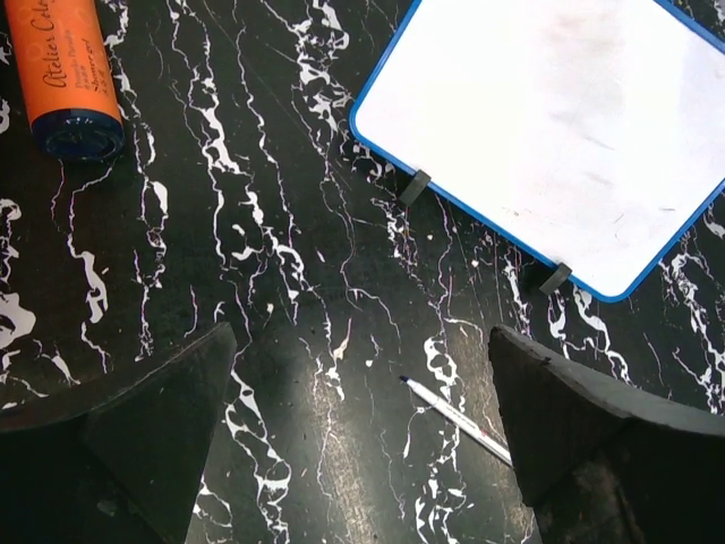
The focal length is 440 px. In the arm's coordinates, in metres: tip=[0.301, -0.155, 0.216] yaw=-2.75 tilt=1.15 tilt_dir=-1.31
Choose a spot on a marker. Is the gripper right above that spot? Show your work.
Marker: pixel (451, 414)
Where the gripper would land: (286, 367)
Offset right in the image ≈ 0.137 m
Offset up in the image ≈ -0.035 m
Image right, in the arm's axes = (cos(yaw), sin(yaw)) = (cos(-2.75), sin(-2.75)) = (-0.924, -0.382)
Image up, in the arm's axes = (-sin(yaw), cos(yaw)) = (0.382, -0.924)
Move = offset right · image right + offset up · image up = 0.137 · (-0.924, -0.382) + (-0.035) · (0.382, -0.924) = (-0.140, -0.020) m
Goal = tip + move = (0.301, -0.155) + (-0.140, -0.020) = (0.161, -0.175) m
Distance to move = √((-0.140)² + (-0.020)²) = 0.141 m
Lined up (within 0.02 m)? 0.141 ≥ 0.02, so no
